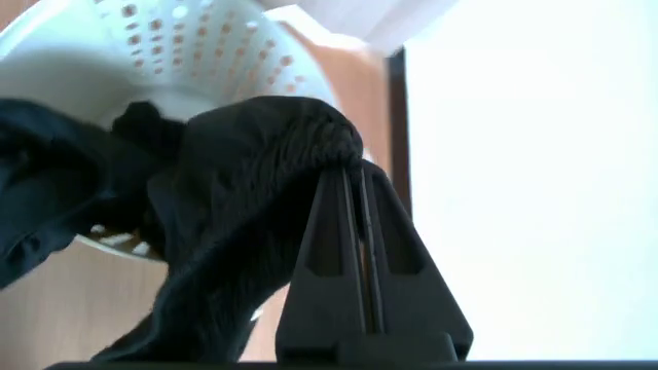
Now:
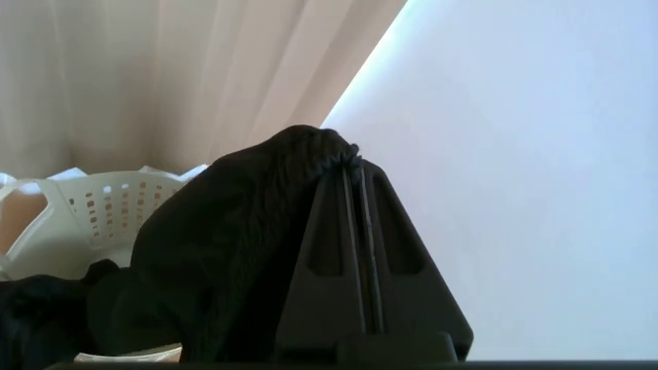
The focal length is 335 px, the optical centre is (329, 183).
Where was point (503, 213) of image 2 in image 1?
out of view
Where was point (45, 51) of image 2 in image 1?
out of view
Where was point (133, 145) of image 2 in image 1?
out of view
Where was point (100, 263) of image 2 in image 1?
[136, 105]
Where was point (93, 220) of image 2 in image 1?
[132, 40]
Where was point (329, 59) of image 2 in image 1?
out of view
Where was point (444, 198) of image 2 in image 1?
out of view
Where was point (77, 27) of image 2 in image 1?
out of view
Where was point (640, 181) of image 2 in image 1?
out of view
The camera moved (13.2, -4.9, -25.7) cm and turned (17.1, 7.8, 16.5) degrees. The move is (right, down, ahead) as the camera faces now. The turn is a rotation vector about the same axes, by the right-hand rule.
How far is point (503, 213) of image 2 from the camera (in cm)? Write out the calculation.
Match in image 1: out of view, so can't triangulate
Depth: about 60.5 cm
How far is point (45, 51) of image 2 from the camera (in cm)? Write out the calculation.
Match in image 1: out of view, so can't triangulate
Depth: about 63.3 cm
